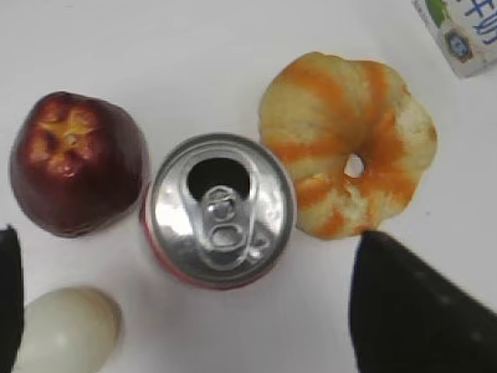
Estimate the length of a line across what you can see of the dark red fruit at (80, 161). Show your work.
True size ~ 7.3 cm
Edge pixels: (56, 235), (101, 101)
Apparent size = sqrt((101 - 56)**2 + (235 - 101)**2) = 141 px
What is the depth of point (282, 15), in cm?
39.8
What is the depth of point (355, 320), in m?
0.117
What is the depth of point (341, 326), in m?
0.347
